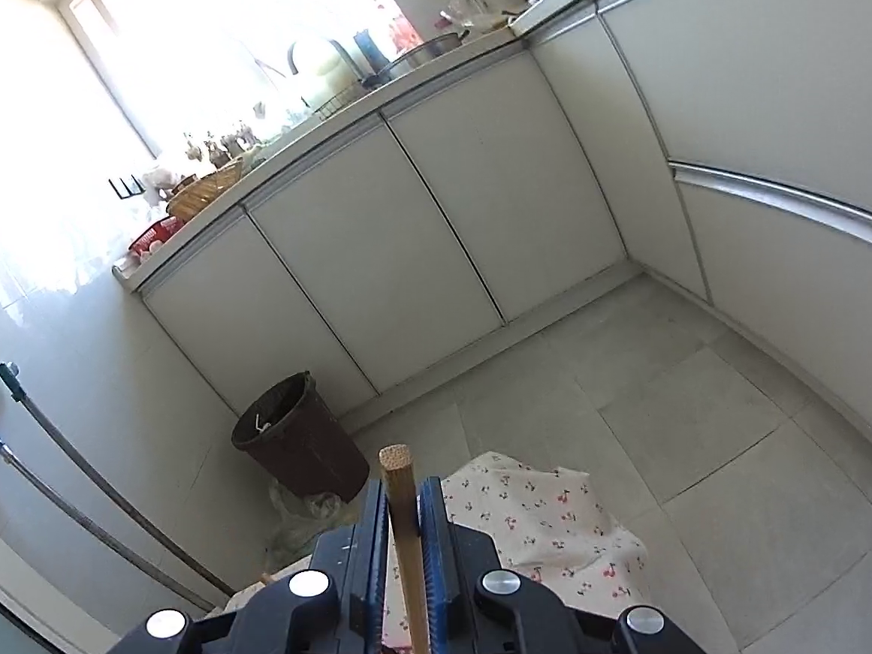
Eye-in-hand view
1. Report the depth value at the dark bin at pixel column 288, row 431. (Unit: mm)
1024
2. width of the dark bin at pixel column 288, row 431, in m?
0.212
